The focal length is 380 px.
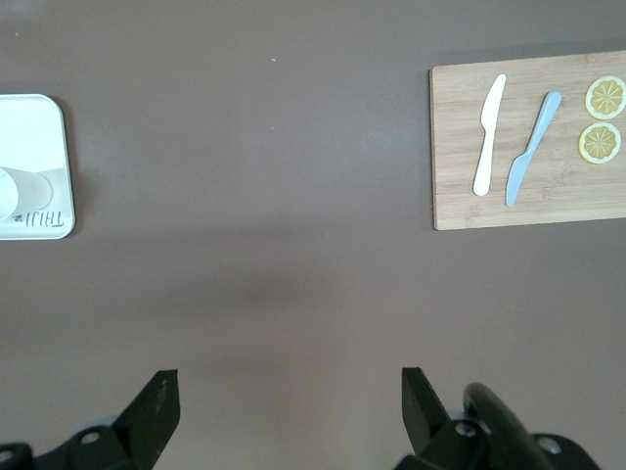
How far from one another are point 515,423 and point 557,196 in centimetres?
57.3

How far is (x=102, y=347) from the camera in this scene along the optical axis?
0.631m

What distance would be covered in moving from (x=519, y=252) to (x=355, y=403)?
14.31 inches

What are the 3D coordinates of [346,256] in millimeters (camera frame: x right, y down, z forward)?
(50, 31, 598)

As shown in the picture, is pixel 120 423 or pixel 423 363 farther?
pixel 423 363

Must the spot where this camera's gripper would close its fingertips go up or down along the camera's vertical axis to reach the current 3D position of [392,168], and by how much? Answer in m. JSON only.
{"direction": "up", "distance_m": 0.163}

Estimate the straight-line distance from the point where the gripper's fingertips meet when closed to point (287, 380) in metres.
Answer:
0.503

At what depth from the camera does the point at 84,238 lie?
1.984 feet

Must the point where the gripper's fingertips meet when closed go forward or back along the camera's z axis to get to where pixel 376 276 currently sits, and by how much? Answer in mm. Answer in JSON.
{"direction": "forward", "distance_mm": 438}

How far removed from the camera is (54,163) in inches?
22.97

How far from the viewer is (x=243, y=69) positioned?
0.560m

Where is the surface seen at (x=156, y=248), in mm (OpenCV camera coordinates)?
(-255, 19, 604)

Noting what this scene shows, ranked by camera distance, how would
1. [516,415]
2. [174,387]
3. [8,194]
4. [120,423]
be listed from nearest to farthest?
[120,423]
[174,387]
[8,194]
[516,415]

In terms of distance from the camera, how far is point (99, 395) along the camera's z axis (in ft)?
2.113

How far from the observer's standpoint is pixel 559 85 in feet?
1.779

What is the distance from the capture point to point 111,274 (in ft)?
2.009

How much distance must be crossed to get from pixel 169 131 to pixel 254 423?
500 millimetres

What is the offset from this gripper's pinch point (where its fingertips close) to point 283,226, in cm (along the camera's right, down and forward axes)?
(-3.9, -7.5, 43.0)

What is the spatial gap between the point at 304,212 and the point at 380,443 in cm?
41.5

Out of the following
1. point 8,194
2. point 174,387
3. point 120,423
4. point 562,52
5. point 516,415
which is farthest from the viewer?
point 516,415

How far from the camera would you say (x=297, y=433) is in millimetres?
646

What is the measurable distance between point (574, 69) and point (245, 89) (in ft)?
1.572

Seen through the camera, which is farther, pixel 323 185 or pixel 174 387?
pixel 323 185

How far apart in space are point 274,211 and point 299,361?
25.1 centimetres

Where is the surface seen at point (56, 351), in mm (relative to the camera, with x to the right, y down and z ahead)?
(-439, 194, 634)

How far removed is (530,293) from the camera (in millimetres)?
599

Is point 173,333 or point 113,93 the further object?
point 173,333
